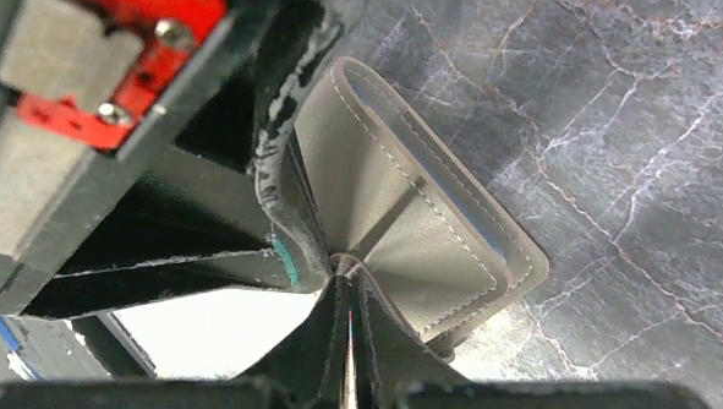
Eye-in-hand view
the spot at (716,134) or the spot at (374,0) farther away ... the spot at (374,0)
farther one between the spot at (579,78) and the spot at (350,244) ... the spot at (350,244)
viewer distance to the spot at (426,225) ... 5.3 inches
the spot at (579,78) distance from the spot at (374,0) ... 2.2 inches
depth of the spot at (499,119) ... 5.3 inches
the spot at (403,174) camera depth ... 5.3 inches
range the spot at (499,119) to the spot at (426,225) ... 1.3 inches
